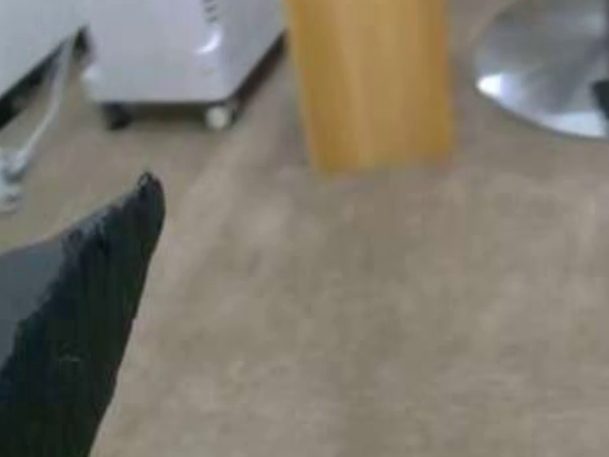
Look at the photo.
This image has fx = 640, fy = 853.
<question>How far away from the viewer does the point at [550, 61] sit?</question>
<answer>109.5 cm</answer>
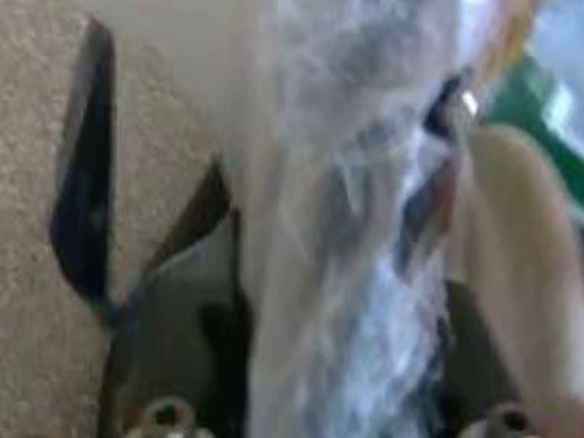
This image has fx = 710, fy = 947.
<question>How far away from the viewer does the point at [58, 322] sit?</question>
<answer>33.4 cm</answer>
